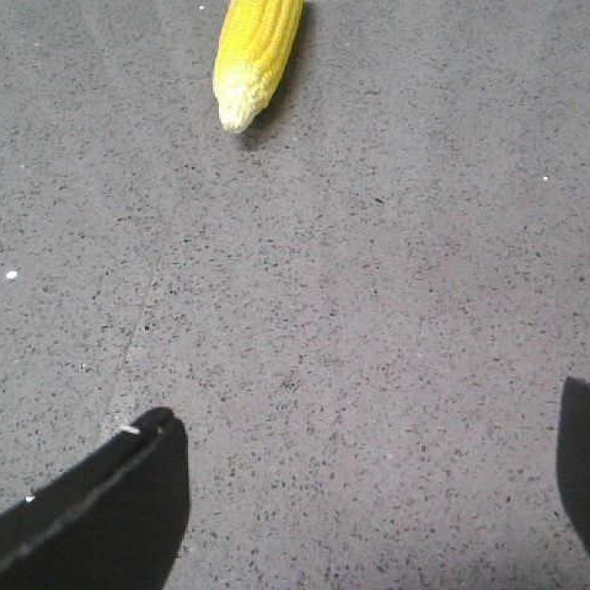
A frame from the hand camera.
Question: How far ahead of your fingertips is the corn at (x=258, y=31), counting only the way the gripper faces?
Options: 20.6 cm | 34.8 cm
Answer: 34.8 cm

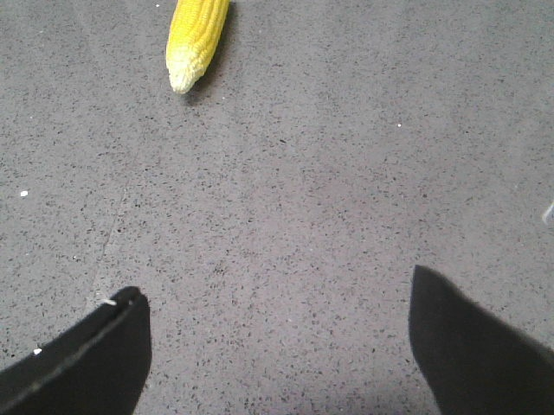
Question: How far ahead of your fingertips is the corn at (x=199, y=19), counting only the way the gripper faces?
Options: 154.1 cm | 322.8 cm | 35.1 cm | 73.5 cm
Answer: 35.1 cm

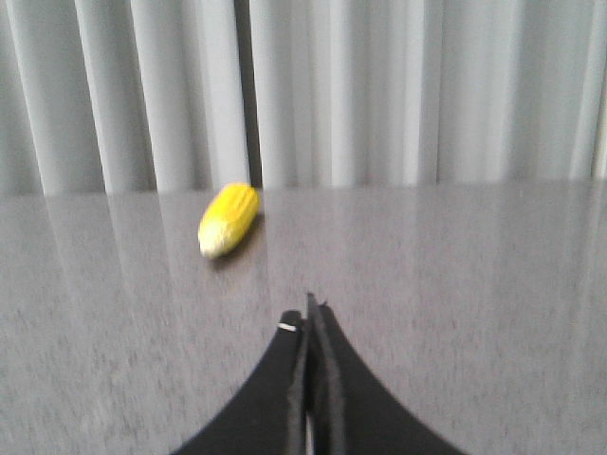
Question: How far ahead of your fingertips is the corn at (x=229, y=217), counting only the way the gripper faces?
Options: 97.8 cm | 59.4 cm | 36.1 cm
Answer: 36.1 cm

